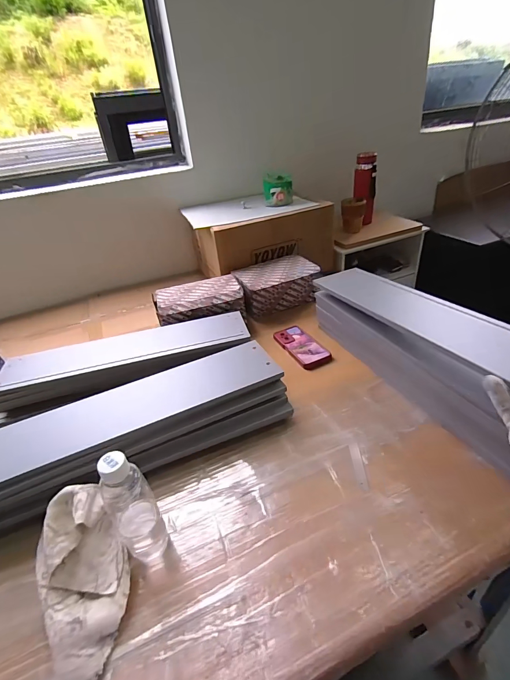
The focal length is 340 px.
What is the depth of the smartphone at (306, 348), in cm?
88.0
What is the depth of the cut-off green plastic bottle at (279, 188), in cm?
121.9
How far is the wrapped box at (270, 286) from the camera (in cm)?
109.0
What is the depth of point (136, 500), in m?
0.429
